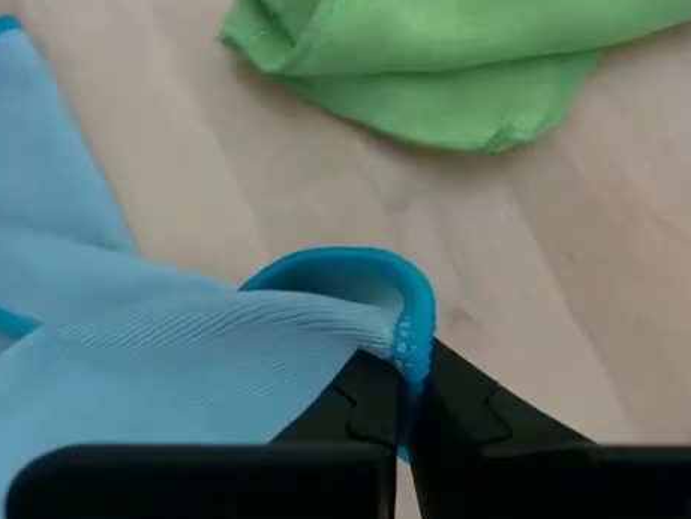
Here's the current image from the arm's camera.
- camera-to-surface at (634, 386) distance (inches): 7.3
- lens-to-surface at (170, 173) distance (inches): 7.5
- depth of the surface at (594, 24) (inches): 7.0
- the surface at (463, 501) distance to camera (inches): 2.4
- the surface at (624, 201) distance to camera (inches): 7.7
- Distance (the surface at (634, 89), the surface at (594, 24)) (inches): 1.6
